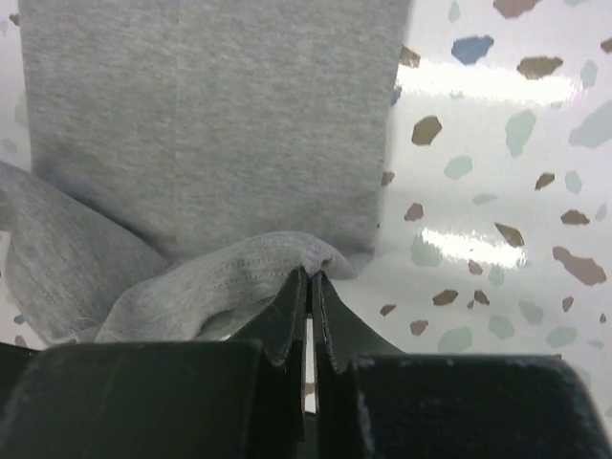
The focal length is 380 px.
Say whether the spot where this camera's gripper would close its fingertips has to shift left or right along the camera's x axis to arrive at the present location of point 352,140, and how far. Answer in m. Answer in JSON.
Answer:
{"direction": "right", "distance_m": 0.021}

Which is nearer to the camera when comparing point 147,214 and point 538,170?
point 538,170

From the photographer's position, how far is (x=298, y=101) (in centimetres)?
19.4

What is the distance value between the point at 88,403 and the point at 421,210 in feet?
0.61

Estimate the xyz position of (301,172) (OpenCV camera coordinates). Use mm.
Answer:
(-6, -34, 203)

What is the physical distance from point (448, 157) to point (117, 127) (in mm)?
183

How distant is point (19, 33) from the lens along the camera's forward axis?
208 mm

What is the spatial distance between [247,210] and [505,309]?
6.01 inches

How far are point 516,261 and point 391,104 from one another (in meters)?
0.10

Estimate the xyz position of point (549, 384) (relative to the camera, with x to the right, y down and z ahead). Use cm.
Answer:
(2.0, 1.3, 3.1)

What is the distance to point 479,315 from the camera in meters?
0.21

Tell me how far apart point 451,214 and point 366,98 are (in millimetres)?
74

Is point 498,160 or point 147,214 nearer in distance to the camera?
point 498,160

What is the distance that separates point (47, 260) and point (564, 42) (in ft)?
0.88

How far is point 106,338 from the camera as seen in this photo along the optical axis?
0.631 feet

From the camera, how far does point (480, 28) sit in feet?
0.57

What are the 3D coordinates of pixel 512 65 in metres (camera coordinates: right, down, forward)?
(0.094, -0.080, 0.176)

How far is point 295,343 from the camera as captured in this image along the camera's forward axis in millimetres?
80

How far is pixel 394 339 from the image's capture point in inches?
8.61

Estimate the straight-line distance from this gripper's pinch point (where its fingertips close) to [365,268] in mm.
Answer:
68

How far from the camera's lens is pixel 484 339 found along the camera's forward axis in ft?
0.69

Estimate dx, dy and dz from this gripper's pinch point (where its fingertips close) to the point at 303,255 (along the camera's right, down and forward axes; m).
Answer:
(-0.003, -0.010, 0.006)

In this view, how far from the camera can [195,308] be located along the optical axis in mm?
178

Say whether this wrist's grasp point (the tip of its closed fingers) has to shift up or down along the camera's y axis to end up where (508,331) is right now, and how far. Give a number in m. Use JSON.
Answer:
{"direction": "down", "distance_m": 0.035}
